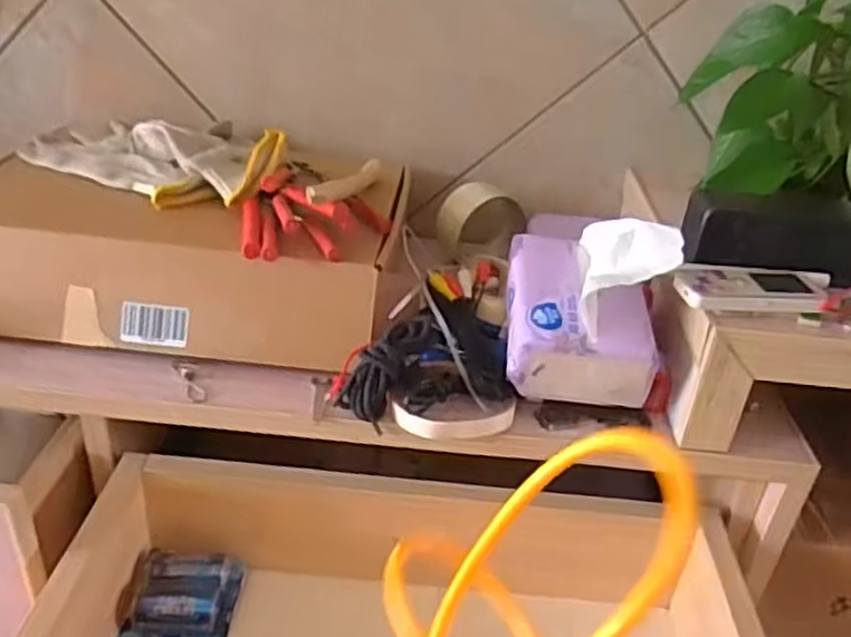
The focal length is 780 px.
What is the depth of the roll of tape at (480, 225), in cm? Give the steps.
Edge pixels: (434, 220), (526, 220)
Physical size ≈ 9.3 cm
Apparent size = 526 − 434 = 92 px
Depth = focal length × physical size / apparent size = 780 × 9.3 / 92 = 78.8 cm
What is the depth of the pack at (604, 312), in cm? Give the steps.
Edge pixels: (594, 220), (595, 405)
Physical size ≈ 13.9 cm
Apparent size = √((595 − 594)² + (405 − 220)²) = 185 px
Depth = focal length × physical size / apparent size = 780 × 13.9 / 185 = 58.6 cm
